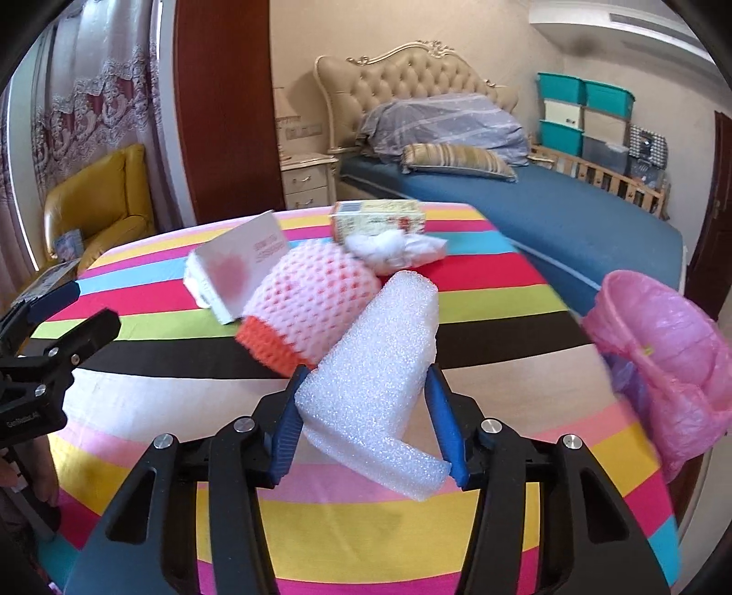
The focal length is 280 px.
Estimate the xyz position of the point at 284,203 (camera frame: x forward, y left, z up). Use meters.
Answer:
(0.763, 0.244, 0.290)

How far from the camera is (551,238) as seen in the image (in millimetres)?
682

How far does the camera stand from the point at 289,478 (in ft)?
0.422

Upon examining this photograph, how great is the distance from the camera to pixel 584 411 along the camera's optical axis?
143mm

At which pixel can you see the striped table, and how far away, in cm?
(183, 403), 16.4 cm

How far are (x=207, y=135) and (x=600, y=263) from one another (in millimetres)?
1081

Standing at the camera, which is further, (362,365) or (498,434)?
(362,365)

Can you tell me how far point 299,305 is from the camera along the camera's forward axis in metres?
0.186

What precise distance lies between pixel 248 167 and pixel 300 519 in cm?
77.9

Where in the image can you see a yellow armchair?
[101,206]

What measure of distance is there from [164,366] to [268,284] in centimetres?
11.9

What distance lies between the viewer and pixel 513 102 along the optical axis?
2.035 meters

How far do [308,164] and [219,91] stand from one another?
40.14 inches

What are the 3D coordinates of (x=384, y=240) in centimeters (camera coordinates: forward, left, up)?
(26.1, -1.5, 5.9)

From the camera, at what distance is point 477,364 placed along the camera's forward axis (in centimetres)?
18.8

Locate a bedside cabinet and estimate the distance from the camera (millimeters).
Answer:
[307, 179], 1523 millimeters

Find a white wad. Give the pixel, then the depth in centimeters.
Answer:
(394, 247), 25.8 centimeters

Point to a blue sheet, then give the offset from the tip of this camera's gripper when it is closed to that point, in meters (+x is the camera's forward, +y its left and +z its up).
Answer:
(572, 215), offset (0.692, -0.764, 0.365)

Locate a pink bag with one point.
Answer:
(664, 343)

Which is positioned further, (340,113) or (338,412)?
(340,113)

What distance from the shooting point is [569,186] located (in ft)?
4.109

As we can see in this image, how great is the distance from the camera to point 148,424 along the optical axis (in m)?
0.145

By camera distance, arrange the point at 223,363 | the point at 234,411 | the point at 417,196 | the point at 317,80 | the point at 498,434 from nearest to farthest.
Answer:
the point at 498,434
the point at 234,411
the point at 223,363
the point at 417,196
the point at 317,80
